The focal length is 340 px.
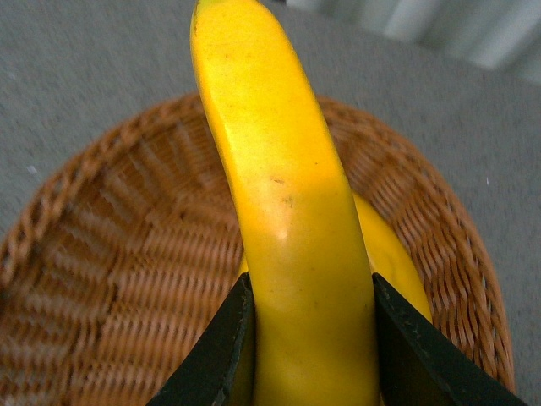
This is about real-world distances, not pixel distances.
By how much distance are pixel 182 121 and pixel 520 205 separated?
0.999 feet

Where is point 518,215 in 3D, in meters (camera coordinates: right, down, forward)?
(0.223, 0.007, 0.300)

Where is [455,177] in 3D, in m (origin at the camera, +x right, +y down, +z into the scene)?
(0.170, -0.028, 0.309)

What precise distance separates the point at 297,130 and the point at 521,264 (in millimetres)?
286

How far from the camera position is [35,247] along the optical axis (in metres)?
0.165

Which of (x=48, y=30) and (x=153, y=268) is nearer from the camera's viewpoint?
(x=153, y=268)

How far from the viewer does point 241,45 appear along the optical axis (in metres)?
0.095

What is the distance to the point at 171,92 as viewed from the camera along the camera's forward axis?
0.308 m

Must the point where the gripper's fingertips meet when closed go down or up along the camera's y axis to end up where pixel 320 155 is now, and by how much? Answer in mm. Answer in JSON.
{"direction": "up", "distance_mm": 36}

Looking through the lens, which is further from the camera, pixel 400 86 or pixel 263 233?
pixel 400 86

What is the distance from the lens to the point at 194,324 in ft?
0.688

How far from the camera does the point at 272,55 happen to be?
0.310 ft

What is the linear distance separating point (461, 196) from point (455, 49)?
7.75 inches

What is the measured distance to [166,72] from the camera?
0.319 metres

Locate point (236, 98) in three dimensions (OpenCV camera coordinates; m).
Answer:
(-0.009, -0.029, 0.090)

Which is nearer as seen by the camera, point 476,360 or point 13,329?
point 13,329

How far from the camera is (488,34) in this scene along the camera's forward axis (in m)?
0.361

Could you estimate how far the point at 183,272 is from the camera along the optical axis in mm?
223

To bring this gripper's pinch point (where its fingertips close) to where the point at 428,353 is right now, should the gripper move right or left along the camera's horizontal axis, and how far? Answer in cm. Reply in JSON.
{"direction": "right", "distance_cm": 2.4}

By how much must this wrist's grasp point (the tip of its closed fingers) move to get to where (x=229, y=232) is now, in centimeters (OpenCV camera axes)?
(-3.7, -0.5, 13.9)

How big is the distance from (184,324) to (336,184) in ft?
0.532

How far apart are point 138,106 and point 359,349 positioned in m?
0.284

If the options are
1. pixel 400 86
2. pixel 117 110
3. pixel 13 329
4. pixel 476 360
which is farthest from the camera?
pixel 400 86

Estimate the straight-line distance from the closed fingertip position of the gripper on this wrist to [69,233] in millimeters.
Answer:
141

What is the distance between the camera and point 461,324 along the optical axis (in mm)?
193

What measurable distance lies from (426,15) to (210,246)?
1.070 feet

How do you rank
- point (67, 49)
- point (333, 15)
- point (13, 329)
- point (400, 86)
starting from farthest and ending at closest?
point (333, 15), point (400, 86), point (67, 49), point (13, 329)
